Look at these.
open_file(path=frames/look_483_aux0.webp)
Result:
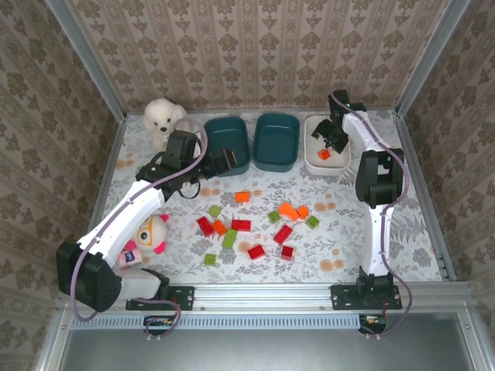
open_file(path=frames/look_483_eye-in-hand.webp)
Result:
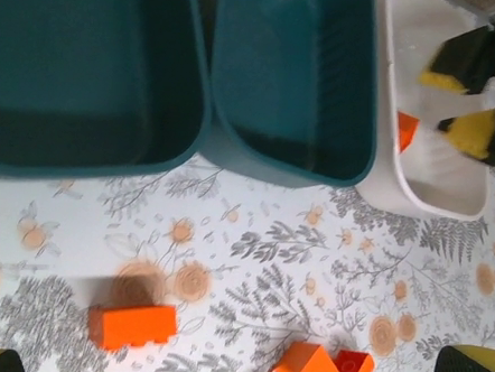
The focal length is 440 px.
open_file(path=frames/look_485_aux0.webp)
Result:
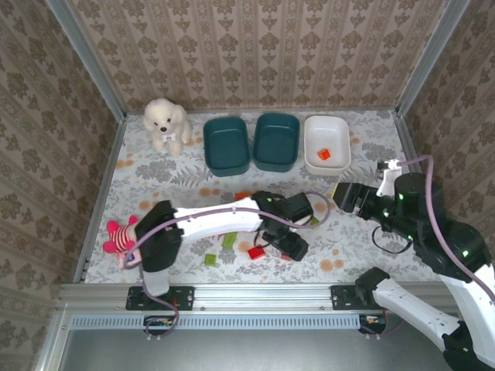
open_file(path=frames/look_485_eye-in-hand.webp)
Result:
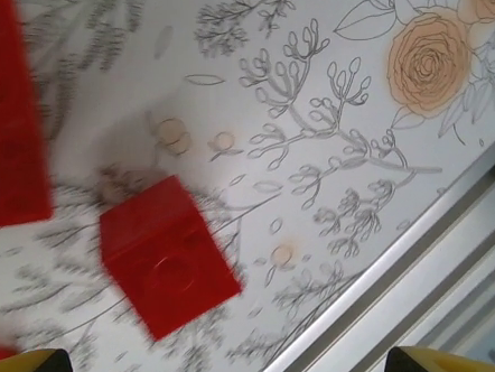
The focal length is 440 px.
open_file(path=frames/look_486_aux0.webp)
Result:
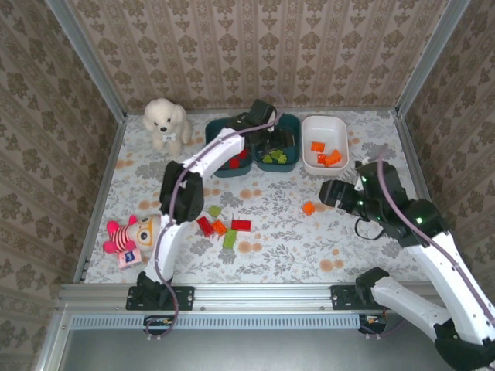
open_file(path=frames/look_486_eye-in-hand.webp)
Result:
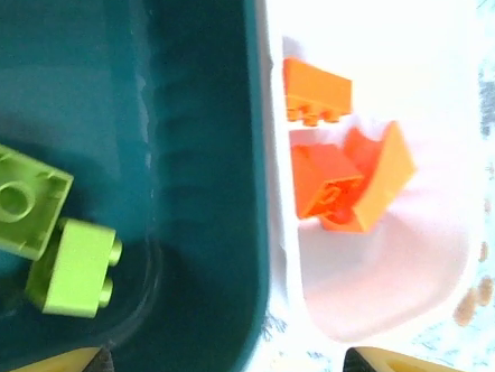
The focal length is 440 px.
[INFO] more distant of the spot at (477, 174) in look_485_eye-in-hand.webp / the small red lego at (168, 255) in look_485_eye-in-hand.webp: The spot at (477, 174) in look_485_eye-in-hand.webp
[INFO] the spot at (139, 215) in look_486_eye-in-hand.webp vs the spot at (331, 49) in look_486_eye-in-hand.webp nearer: The spot at (139, 215) in look_486_eye-in-hand.webp
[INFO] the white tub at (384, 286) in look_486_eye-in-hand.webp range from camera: 27 cm
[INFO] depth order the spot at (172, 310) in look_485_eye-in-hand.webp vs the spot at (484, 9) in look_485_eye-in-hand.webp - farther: The spot at (484, 9) in look_485_eye-in-hand.webp
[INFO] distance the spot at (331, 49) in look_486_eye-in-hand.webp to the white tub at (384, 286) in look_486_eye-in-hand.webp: 15 cm
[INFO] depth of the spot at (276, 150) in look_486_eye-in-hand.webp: 17 cm
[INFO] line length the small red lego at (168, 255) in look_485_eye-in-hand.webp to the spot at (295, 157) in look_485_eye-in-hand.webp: 7 cm
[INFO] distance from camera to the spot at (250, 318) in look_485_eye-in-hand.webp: 19 cm
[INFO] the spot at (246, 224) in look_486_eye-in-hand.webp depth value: 17 cm
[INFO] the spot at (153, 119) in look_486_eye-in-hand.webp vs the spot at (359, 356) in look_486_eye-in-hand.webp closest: The spot at (359, 356) in look_486_eye-in-hand.webp
